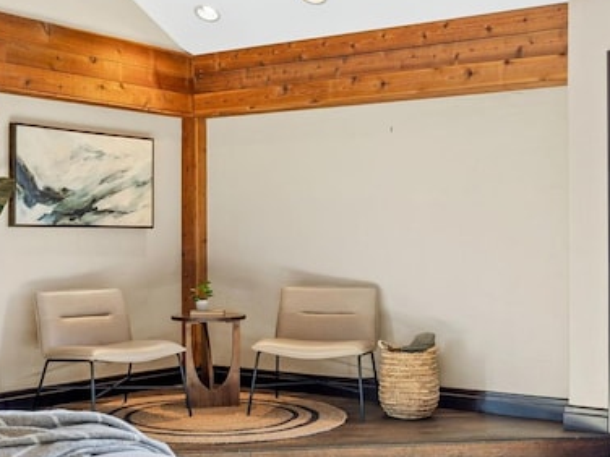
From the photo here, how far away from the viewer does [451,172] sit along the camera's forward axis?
5.82m

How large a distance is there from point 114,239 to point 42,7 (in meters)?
1.52

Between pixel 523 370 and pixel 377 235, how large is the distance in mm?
1213

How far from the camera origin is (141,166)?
6.34 m

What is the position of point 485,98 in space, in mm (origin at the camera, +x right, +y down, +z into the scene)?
(1043, -755, 5696)

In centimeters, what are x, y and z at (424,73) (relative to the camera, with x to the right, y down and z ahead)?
(70, -91, 576)

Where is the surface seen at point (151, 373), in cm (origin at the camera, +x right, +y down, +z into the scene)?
(-102, 97, 639)

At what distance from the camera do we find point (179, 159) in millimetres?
6730

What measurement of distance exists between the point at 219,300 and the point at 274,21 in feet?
6.40

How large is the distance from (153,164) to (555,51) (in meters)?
2.68

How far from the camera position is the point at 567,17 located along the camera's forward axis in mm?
5256

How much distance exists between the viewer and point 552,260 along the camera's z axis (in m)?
5.48

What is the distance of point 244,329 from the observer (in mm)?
6613

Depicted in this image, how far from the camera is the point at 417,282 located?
5939 mm

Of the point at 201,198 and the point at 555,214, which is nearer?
the point at 555,214

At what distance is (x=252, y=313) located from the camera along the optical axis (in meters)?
6.59

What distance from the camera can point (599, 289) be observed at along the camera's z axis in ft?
16.5

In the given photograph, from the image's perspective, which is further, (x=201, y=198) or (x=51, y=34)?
(x=201, y=198)

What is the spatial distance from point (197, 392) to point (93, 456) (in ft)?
12.1

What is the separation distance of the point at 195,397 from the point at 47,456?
3.79 meters
